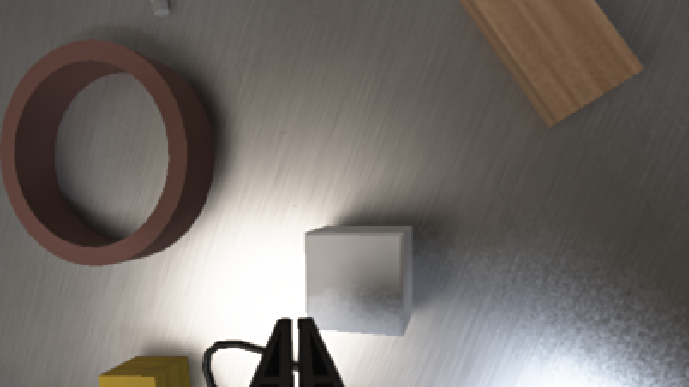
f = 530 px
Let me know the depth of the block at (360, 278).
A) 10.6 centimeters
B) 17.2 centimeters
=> B) 17.2 centimeters
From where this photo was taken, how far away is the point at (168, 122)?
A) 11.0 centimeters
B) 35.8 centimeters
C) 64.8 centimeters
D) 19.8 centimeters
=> D) 19.8 centimeters
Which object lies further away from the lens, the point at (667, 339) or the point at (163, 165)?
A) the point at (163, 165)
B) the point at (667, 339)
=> A) the point at (163, 165)
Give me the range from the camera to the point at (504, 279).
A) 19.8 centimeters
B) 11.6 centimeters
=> A) 19.8 centimeters
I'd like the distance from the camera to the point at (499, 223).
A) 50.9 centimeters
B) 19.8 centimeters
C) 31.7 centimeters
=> B) 19.8 centimeters
